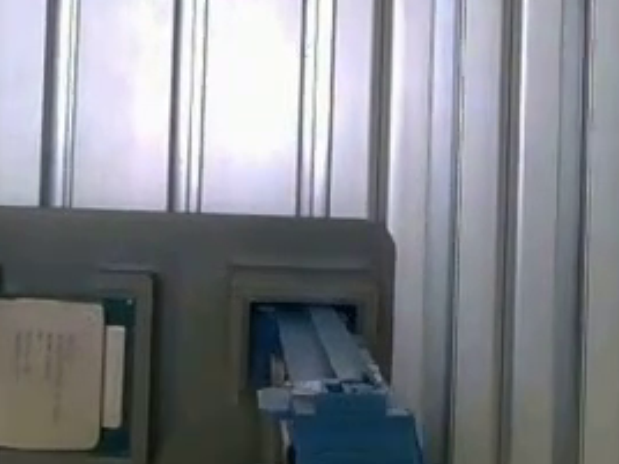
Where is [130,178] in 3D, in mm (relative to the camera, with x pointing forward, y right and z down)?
(276, -55, -16)

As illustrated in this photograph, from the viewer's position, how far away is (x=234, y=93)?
27.7 cm

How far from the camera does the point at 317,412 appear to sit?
129 millimetres

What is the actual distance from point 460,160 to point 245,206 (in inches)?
2.66

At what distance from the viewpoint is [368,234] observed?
0.910ft

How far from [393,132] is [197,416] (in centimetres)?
10.4

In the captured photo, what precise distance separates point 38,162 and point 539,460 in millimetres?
178

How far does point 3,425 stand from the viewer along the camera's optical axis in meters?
0.259

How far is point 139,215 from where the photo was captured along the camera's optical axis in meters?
0.271

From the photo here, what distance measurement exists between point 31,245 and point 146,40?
71 millimetres

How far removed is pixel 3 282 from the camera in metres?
0.268

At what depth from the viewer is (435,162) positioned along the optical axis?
282 millimetres

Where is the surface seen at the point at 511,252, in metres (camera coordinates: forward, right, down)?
(0.284, 0.062, 0.006)

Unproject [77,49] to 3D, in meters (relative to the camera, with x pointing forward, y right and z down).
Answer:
(0.274, -0.072, -0.056)

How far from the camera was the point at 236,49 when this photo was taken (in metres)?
0.276

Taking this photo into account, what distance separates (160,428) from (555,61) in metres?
0.164

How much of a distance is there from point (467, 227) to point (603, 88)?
61 mm

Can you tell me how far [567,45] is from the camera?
283 millimetres
